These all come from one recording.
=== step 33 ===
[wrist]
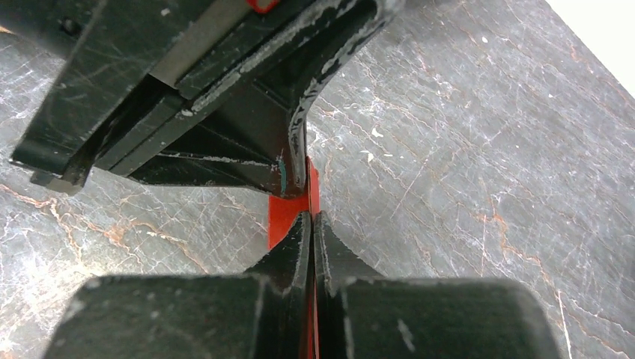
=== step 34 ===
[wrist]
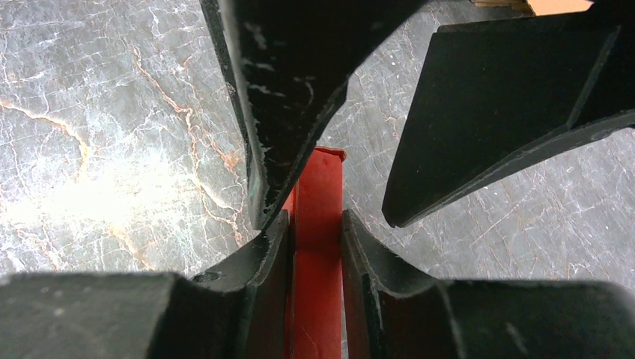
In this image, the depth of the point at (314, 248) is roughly 5.4in.
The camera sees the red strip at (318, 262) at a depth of 5.4in.
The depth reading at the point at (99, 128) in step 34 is 8.0in.
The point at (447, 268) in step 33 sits 10.3in from the camera.
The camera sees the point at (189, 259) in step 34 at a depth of 7.8in.
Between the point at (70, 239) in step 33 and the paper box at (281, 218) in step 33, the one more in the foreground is the paper box at (281, 218) in step 33.
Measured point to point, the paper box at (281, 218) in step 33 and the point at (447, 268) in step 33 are 6.4in apart.
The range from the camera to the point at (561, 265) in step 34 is 11.2in.
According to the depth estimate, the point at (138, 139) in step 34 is 8.2in from the camera.
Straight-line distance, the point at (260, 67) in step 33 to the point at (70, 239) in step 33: 8.3in.
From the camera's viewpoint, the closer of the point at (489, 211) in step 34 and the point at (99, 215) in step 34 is the point at (99, 215) in step 34.
